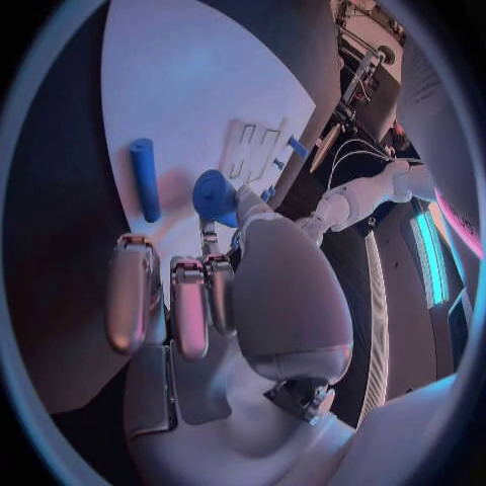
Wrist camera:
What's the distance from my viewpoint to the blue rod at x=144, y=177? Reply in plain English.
In camera coordinates, the blue rod at x=144, y=177 has a depth of 6.6 cm.

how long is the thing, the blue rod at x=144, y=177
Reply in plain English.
The longest measurement of the blue rod at x=144, y=177 is around 4.7 cm.

